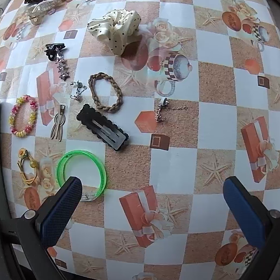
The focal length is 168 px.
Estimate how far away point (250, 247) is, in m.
0.212
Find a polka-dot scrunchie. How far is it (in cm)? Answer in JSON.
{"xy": [117, 26], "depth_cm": 19.7}
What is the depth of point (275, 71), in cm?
23.3
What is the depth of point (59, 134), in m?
0.230
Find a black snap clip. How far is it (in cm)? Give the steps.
Position in the image: (101, 129)
Endpoints: (95, 135), (108, 119)
Size in pixels = sqrt((108 - 95)**2 + (135 - 119)**2) = 21 px
Actual size ~ 2.9 cm
Depth = focal length * actual size / size in pixels = 168 * 2.9 / 21 = 23.2 cm
